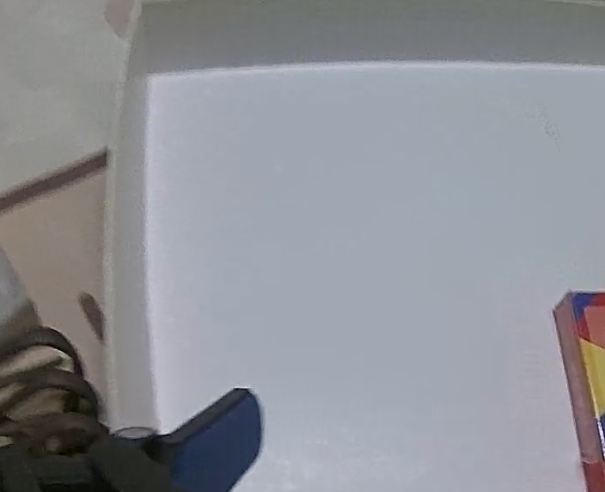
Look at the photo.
| measured depth of the surface at [595, 27] | 35.0 centimetres |
| lens-to-surface at [307, 329] distance | 26.8 centimetres |
| depth to the surface at [430, 322] | 27.2 centimetres |
| the surface at [462, 342] range from camera | 26.7 centimetres |
| the surface at [462, 342] / the surface at [388, 458] distance | 6.1 centimetres |
| distance between the surface at [595, 27] and the surface at [326, 165] | 19.3 centimetres |
| depth at the surface at [476, 332] | 27.0 centimetres |
